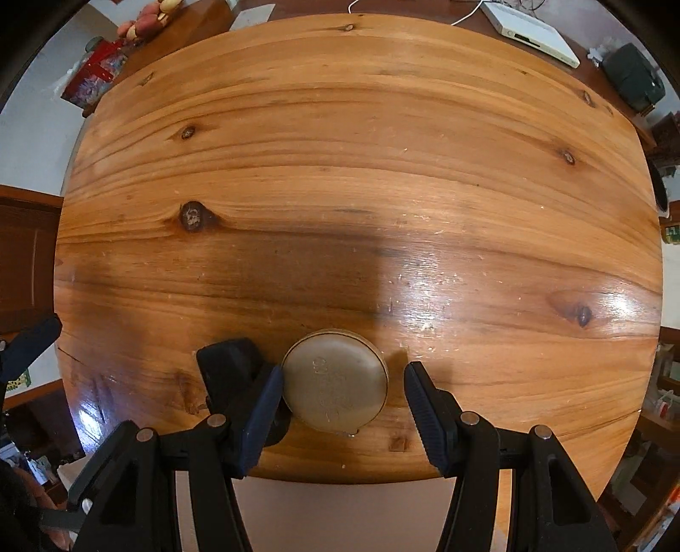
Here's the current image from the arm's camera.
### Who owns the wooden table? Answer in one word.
Unknown

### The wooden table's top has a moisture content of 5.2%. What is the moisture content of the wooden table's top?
The table top's moisture content is 5.2%.

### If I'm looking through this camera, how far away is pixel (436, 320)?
0.130 m.

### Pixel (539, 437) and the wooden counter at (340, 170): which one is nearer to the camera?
Pixel (539, 437).

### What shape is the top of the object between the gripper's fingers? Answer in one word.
Round

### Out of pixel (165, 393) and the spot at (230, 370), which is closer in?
The spot at (230, 370).

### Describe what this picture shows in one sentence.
A black gripper reaches over a shiny wooden table towards a tan, lidded container, with a black object beside it and household clutter around the edges.

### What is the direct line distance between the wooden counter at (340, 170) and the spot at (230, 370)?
0.118 m.

